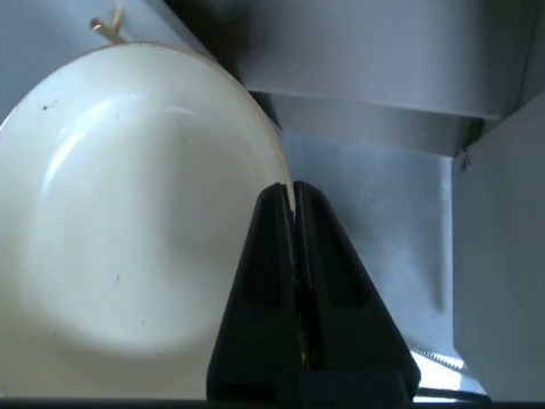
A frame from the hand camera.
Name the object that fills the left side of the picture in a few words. A round cream-coloured dish
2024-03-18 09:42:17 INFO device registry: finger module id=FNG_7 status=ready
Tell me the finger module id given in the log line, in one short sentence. The finger module id is FNG_7.
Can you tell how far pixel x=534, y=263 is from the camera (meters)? About 0.383 meters.
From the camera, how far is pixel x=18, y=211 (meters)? About 0.169 meters.
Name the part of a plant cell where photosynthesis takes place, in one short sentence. Photosynthesis takes place in the chloroplasts.
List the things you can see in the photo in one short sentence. A round cream-coloured dish, a black gripper and some plain grey surfaces and panels are in view.
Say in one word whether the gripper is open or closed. Closed
